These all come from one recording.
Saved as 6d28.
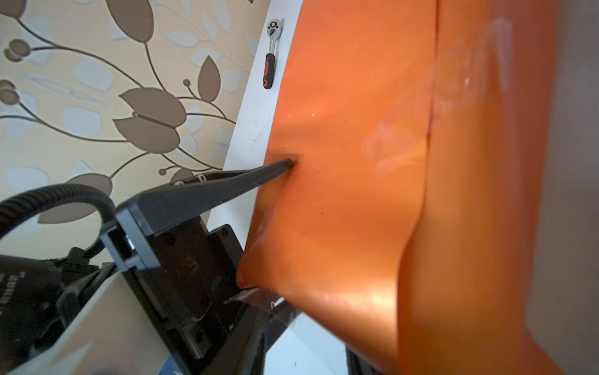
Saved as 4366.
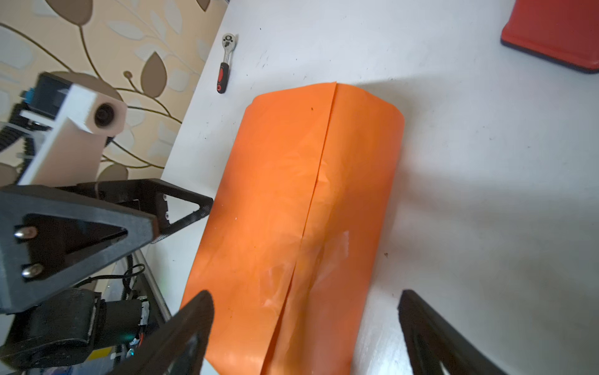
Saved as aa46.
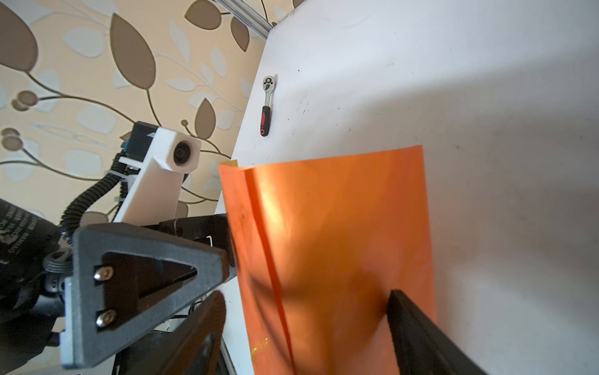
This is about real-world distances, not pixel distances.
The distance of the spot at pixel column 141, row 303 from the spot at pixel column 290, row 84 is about 0.417 m.
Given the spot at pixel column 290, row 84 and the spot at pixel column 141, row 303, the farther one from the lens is the spot at pixel column 290, row 84.
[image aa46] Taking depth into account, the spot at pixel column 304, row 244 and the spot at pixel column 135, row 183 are 0.162 m apart.
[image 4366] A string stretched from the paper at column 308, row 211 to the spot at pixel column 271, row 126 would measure 0.078 m.
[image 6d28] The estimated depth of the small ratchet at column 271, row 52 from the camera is 0.422 m.
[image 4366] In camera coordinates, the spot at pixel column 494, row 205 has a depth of 0.137 m.
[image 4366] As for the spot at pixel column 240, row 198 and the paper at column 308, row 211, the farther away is the spot at pixel column 240, row 198.
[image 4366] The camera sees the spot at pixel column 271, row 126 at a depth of 0.171 m.
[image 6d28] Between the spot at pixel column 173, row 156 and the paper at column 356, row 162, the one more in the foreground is the paper at column 356, row 162.
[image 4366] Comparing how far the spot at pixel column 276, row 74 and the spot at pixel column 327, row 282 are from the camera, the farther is the spot at pixel column 276, row 74.
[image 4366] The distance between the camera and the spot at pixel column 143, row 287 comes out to 0.412 m.
